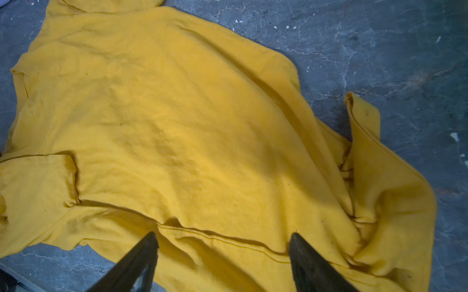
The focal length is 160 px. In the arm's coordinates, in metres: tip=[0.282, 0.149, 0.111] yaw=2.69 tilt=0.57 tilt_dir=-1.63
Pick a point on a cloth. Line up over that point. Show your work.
Cloth: pixel (168, 135)
Spot straight below the gripper: (247, 198)
Offset right in the picture ~ -0.103 m
Offset up in the picture ~ 0.069 m
Picture right, in the arm's axes = (cos(yaw), sin(yaw)) = (cos(2.69), sin(2.69)) = (-0.900, 0.436)
Picture up, in the arm's axes = (-sin(yaw), cos(yaw)) = (-0.436, -0.900)
Move = offset right * picture right + offset up * picture up = -0.103 * (-0.900, 0.436) + 0.069 * (-0.436, -0.900) = (0.063, -0.107) m
Goal = tip + move = (0.282, 0.149) + (0.063, -0.107) = (0.345, 0.042) m
Distance to move = sqrt(0.063**2 + (-0.107)**2) = 0.124 m
Lined up to begin with (within 0.02 m)? 0.124 >= 0.02, so no
